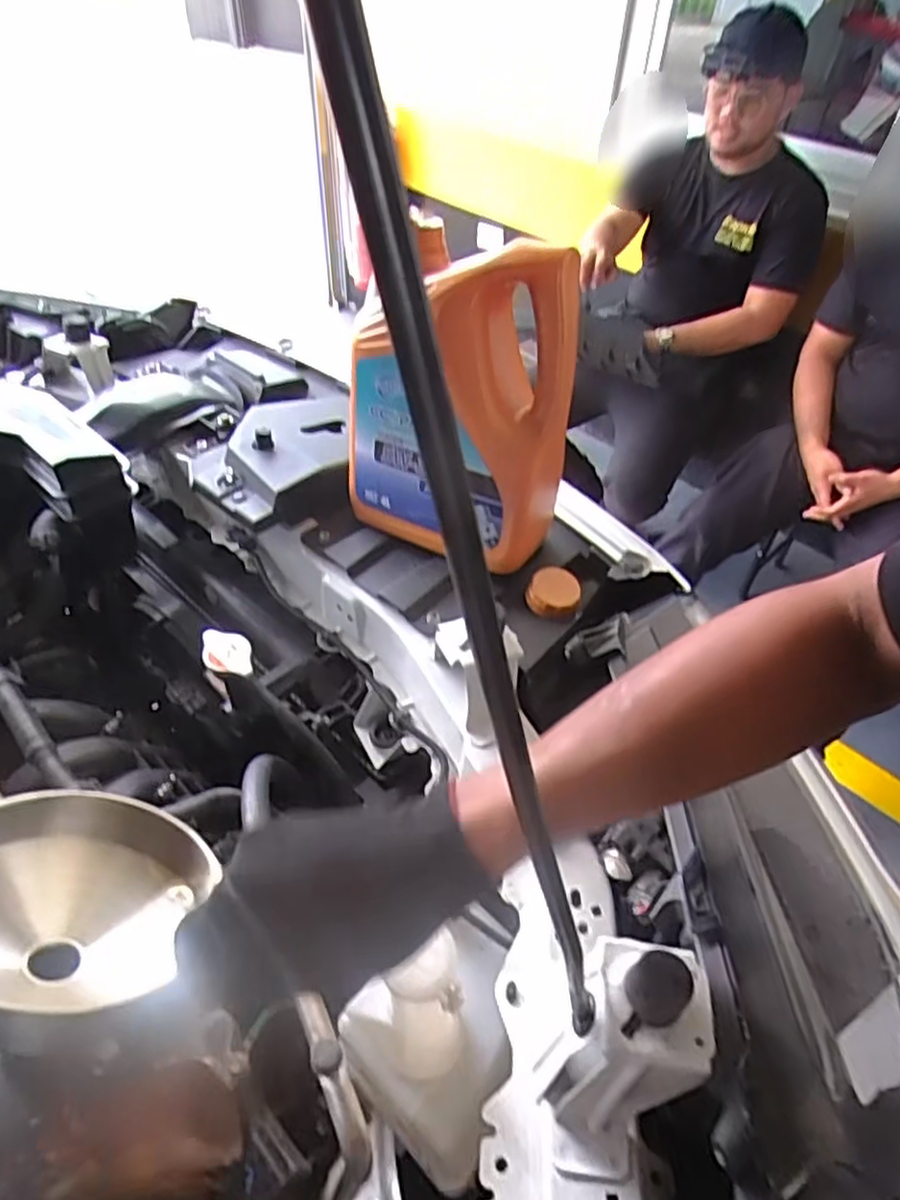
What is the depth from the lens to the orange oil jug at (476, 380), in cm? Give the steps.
Opposite edges: (506, 244), (506, 574)
Real size parallel to the image plane ≈ 30.9 cm
Size in the image = 574 − 244 = 330 px
Focal length ≈ 700 px
Distance = focal length × real size / size in the image = 700 × 30.9 / 330 = 65.5 cm
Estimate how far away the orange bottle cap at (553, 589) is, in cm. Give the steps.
Opposite edges: (524, 592), (581, 592)
Real size parallel to the image plane ≈ 5.7 cm
Size in the image = 581 − 524 = 57 px
Distance = focal length × real size / size in the image = 700 × 5.7 / 57 = 70.0 cm
